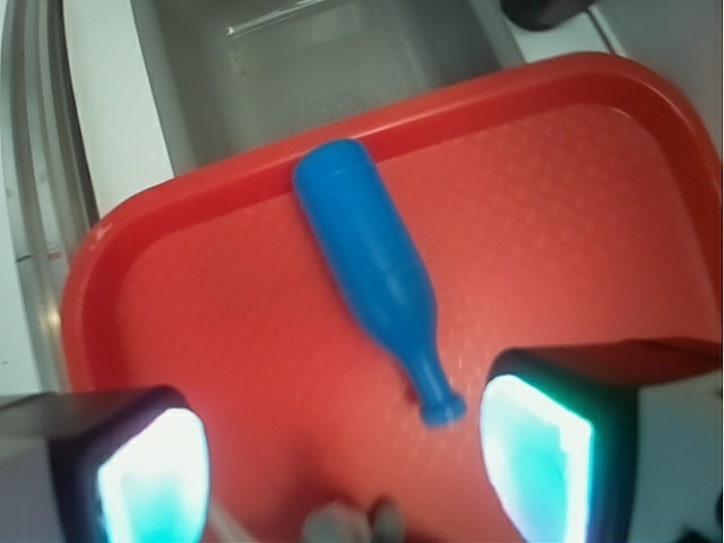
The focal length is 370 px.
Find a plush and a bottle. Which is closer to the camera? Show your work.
Plush: at (345, 523), depth ≈ 10.5 cm
Bottle: at (373, 265), depth ≈ 13.5 cm
Comparison: 10.5 < 13.5
Closer to the camera: plush
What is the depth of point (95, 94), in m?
0.186
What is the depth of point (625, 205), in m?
0.159
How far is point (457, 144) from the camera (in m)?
0.166
